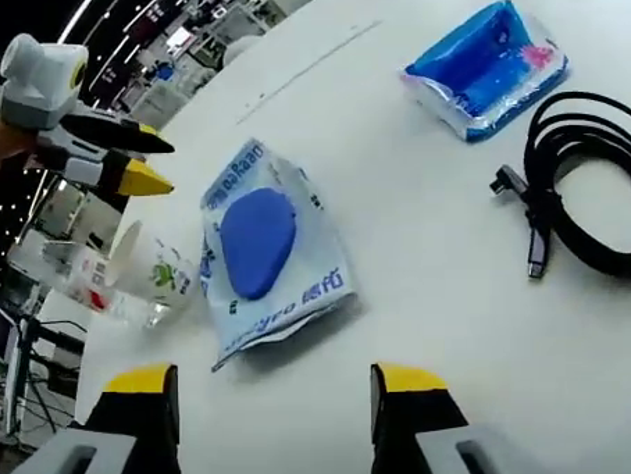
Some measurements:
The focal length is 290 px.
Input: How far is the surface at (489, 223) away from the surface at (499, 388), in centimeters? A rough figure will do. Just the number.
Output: 9
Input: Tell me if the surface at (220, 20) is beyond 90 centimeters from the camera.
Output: Yes
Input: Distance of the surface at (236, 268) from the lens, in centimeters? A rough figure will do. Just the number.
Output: 23
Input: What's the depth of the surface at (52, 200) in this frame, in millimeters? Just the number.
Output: 3604
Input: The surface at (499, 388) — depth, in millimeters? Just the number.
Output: 99
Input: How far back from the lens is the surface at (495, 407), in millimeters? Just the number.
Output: 95
